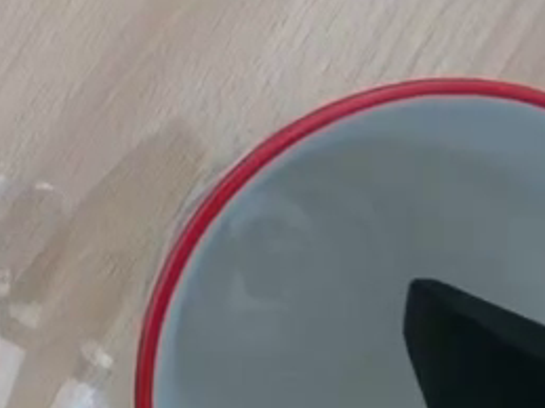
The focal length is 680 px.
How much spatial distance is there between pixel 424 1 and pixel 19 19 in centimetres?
12.0

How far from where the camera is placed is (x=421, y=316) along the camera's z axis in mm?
109

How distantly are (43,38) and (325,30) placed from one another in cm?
8.4

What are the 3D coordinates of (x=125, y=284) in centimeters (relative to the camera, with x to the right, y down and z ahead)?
(-4.4, 2.4, 19.8)

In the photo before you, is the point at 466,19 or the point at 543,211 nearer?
the point at 543,211

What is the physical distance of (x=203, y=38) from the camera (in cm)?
20.4

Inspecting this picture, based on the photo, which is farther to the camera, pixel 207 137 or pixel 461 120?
pixel 207 137

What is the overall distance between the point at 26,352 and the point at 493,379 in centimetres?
14.5

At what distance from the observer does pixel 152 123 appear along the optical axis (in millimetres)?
201

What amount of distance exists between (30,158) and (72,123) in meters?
0.02

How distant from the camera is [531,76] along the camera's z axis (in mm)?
218

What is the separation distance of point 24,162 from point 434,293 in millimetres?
131

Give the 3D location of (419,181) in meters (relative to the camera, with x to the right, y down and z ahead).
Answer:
(0.031, -0.005, 0.157)

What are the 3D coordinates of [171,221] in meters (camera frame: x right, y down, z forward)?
(-0.031, 0.005, 0.202)

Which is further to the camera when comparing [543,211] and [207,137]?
[207,137]

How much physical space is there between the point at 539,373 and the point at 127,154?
0.14 meters

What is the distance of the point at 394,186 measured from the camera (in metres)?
0.16

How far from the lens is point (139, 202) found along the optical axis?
0.20 metres

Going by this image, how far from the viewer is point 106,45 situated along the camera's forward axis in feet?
0.65

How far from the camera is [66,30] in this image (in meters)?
0.20

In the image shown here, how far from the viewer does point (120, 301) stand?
19.7cm
